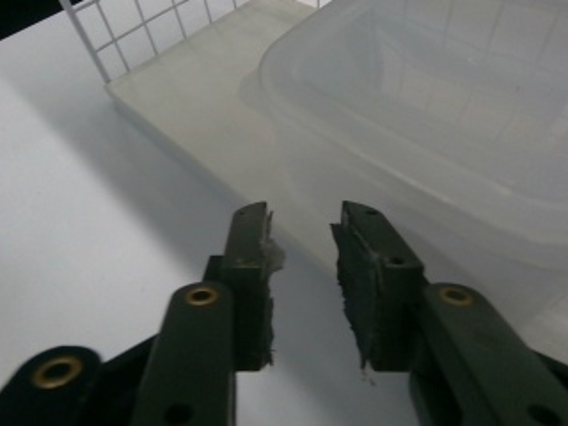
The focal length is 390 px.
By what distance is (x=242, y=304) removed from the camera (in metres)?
0.079

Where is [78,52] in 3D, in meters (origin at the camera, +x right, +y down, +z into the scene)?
(-0.167, -0.131, 0.308)

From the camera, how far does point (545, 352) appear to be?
0.434ft

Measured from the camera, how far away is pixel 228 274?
0.258 feet

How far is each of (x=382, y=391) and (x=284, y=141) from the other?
0.400 ft

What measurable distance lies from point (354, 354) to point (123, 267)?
11.6 centimetres

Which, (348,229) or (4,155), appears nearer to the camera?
(348,229)

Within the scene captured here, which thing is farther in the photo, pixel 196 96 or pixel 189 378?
pixel 196 96

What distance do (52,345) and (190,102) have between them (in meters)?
0.149

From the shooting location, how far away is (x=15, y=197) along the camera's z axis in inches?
8.75

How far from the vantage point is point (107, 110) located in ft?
0.854

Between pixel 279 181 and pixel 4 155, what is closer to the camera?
pixel 279 181

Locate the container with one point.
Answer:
(483, 114)

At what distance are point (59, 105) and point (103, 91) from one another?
0.033 metres

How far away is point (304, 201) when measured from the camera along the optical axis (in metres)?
0.180

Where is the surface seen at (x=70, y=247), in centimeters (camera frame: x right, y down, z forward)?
(-11.2, 1.8, 19.8)

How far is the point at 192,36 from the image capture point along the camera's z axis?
0.909ft

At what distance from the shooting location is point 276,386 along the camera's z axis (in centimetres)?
15.0
